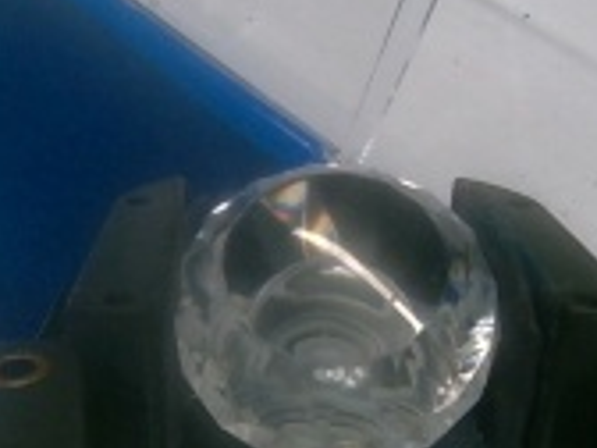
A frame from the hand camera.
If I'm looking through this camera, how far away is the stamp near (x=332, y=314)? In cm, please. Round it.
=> 9 cm.
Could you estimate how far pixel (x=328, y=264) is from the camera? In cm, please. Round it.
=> 9 cm.
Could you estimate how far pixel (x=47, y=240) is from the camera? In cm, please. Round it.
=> 15 cm.
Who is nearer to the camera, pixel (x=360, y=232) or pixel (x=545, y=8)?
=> Pixel (x=360, y=232).
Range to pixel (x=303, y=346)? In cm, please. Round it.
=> 9 cm.
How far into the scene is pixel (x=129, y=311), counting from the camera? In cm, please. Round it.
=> 8 cm.
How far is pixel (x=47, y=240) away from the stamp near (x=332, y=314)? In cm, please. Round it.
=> 8 cm.
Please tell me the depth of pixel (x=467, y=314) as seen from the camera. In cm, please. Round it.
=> 9 cm.
